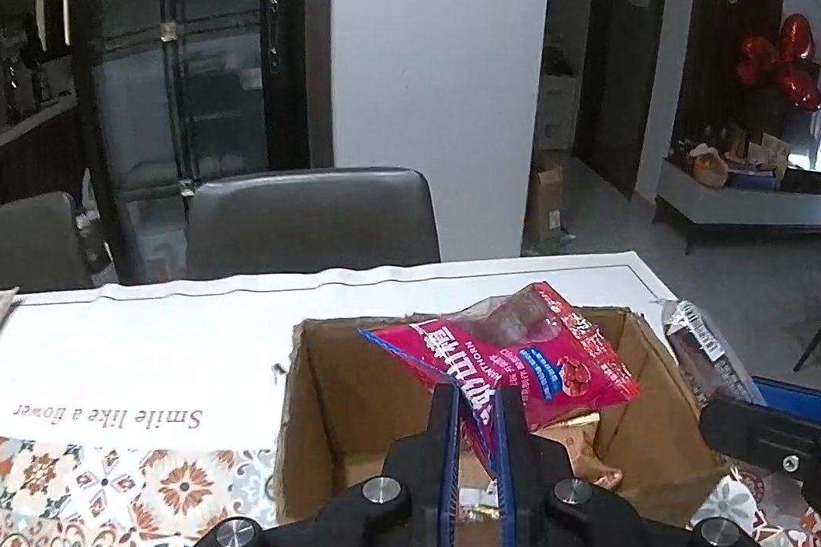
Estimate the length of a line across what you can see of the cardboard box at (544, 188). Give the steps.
Physical span ≈ 28.8 cm
Edge pixels: (543, 240), (546, 155)
Span in the image = sqrt((546 - 543)^2 + (240 - 155)^2) = 85 px
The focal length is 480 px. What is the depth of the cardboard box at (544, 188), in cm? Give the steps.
Distance = focal length * physical span / span in the image = 480 * 28.8 / 85 = 162.6 cm
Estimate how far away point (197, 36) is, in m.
1.08
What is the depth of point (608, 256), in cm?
70.9
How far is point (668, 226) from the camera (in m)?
2.55
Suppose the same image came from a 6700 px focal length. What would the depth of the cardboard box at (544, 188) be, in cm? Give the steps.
Distance = focal length * physical span / span in the image = 6700 * 28.8 / 85 = 2270.1 cm
